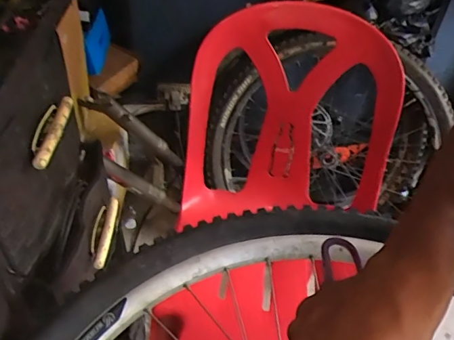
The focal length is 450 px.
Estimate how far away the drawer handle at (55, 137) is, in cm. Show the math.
Opposite edges: (71, 98), (36, 169)
Actual span ≈ 10.2 cm
Apparent span = sqrt((71 - 36)^2 + (169 - 98)^2) = 79 px
Depth = focal length * actual span / apparent span = 450 * 10.2 / 79 = 58.1 cm
